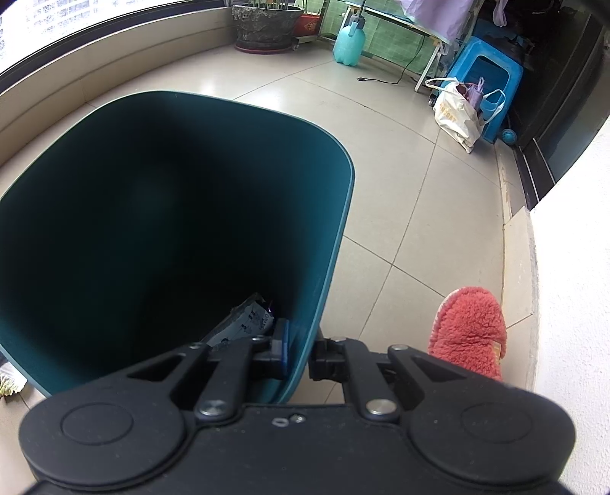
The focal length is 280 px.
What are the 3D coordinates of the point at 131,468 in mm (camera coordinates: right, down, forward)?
(-29, 37, 34)

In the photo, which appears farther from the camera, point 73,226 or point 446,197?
point 446,197

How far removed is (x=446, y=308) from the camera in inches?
14.89

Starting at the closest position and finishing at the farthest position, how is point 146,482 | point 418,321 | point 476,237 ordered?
point 146,482
point 418,321
point 476,237

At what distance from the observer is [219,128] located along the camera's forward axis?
0.676 feet

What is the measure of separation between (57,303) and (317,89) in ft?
3.161

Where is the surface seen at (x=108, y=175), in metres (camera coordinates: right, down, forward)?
(-0.164, -0.074, 0.203)

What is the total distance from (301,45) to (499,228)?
126.9 centimetres

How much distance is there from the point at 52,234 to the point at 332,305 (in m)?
0.384

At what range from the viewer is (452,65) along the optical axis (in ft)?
3.003

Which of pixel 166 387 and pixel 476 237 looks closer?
pixel 166 387

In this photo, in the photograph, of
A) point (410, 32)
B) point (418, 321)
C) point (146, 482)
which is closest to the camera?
point (146, 482)

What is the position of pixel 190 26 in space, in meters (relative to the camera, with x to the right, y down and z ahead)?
(-0.431, -0.961, 0.811)

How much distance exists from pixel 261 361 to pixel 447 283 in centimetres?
52.1

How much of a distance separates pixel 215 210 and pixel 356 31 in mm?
1195

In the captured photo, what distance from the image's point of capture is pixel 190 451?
43 mm

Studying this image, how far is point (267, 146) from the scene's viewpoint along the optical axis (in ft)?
0.679

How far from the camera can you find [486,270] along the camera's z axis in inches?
21.68

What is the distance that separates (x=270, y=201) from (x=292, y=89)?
784 mm

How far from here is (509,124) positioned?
3.027 ft

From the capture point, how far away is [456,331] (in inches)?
13.61

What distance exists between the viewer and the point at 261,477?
0.125ft

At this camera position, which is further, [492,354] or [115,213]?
[492,354]
